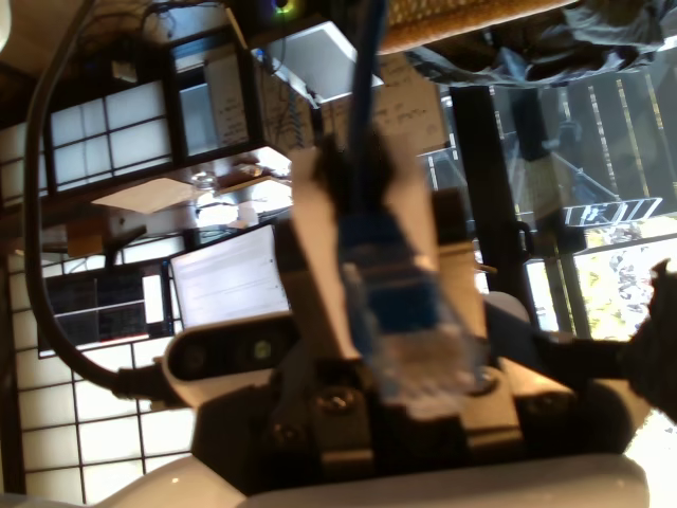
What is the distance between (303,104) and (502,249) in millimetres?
895

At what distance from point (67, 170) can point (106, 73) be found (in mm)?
420

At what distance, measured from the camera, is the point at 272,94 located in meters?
2.252

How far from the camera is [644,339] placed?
13.5 centimetres

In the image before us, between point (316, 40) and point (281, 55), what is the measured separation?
0.106 meters

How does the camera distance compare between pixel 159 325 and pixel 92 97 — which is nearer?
pixel 159 325

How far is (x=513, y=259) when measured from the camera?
235.1 centimetres

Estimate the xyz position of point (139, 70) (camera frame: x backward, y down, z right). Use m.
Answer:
(-2.539, -0.734, -0.771)

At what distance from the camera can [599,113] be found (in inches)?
107.97

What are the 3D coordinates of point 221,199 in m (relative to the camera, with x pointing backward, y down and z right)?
(-2.023, -0.184, -0.360)

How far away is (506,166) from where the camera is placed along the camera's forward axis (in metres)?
2.428

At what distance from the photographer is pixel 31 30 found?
2321mm

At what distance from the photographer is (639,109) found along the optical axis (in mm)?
2779

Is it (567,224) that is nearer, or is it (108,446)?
(108,446)

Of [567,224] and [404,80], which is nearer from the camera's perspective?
[404,80]

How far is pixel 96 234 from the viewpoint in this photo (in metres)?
2.252

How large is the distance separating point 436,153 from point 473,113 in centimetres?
19.7

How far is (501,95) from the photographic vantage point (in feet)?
8.543

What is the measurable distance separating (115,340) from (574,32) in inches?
70.23

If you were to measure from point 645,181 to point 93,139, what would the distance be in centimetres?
232.6

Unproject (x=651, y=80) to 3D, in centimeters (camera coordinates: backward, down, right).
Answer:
(-278.2, -75.8, 134.8)
